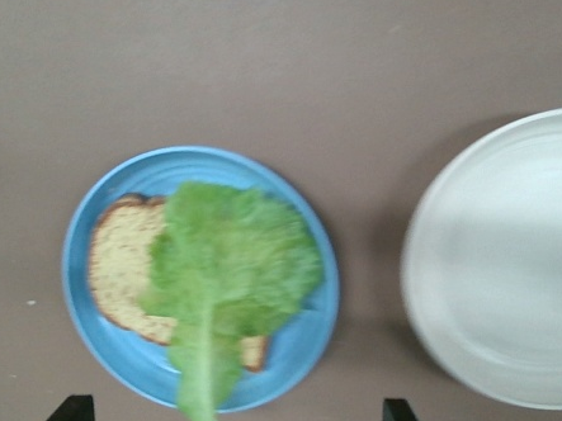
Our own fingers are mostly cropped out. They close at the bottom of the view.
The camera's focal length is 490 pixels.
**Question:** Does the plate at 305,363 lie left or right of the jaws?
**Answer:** right

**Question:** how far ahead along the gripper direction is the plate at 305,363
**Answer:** approximately 0.179 m

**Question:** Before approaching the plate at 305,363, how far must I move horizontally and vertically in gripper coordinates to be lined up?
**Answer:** 0.033 m right / 0.054 m down

